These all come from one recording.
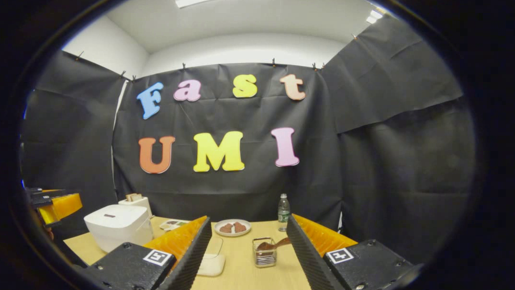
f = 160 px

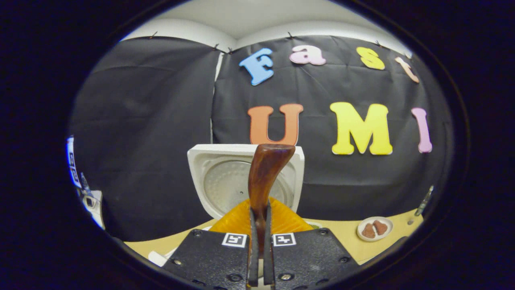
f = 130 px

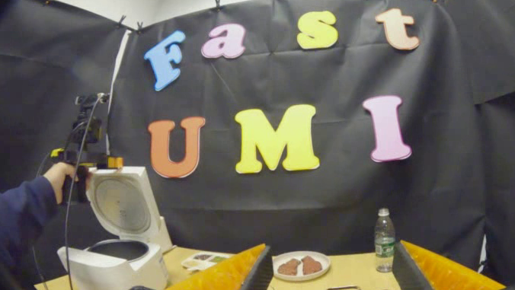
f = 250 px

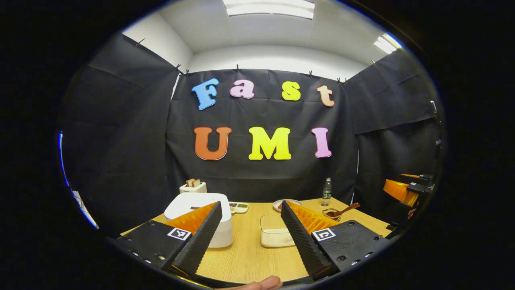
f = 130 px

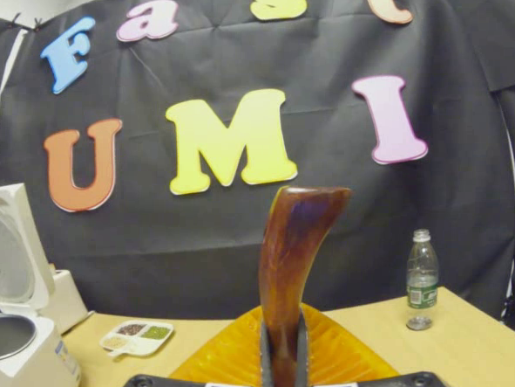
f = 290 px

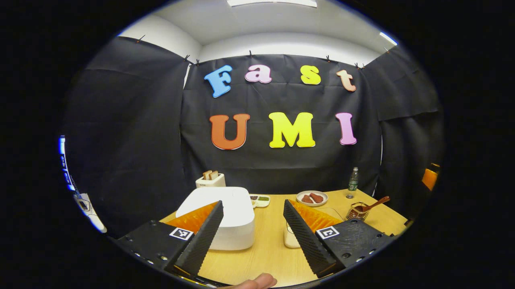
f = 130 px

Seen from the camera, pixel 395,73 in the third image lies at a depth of 0.899 m.
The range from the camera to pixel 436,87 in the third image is 0.836 m.
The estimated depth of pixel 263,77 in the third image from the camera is 1.073 m.
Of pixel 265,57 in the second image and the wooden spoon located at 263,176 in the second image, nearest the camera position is the wooden spoon located at 263,176 in the second image.
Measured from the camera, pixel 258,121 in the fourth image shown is 1.065 m away.
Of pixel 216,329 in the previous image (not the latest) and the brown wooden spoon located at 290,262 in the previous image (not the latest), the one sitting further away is pixel 216,329 in the previous image (not the latest).
